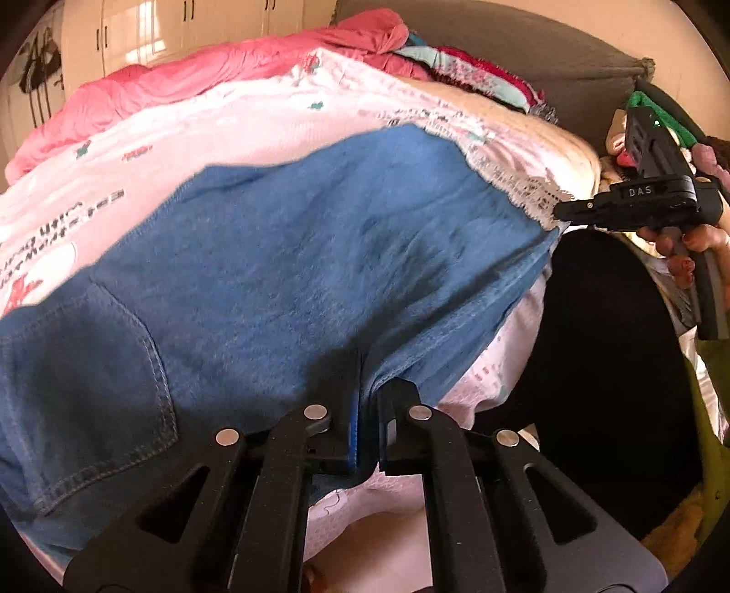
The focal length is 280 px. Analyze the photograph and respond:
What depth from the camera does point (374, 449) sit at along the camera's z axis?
0.083m

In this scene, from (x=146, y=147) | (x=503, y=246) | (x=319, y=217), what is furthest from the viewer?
(x=146, y=147)

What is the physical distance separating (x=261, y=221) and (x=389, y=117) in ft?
1.061

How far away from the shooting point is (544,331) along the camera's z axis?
0.679 feet

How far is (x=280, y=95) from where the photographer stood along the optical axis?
44.0 cm

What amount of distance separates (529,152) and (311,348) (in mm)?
453

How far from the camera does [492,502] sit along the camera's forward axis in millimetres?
51

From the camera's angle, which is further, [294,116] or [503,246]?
[294,116]

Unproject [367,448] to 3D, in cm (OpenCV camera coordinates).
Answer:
(0.1, 5.3, 8.4)

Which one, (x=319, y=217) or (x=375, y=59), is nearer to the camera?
(x=319, y=217)

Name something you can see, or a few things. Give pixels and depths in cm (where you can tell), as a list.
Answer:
- pink strawberry-print bedspread (237, 114): 36.3 cm
- grey headboard (524, 49)
- pink duvet (173, 86): 47.4 cm

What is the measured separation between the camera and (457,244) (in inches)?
6.56

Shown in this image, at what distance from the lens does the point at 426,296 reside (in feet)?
0.459

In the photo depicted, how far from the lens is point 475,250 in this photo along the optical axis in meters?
0.168

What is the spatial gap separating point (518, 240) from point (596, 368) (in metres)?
0.118

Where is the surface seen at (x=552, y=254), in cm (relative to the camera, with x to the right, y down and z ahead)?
(18.2, -3.6, 22.7)

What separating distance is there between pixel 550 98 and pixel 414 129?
1.241 meters

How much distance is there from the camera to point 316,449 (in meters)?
0.063
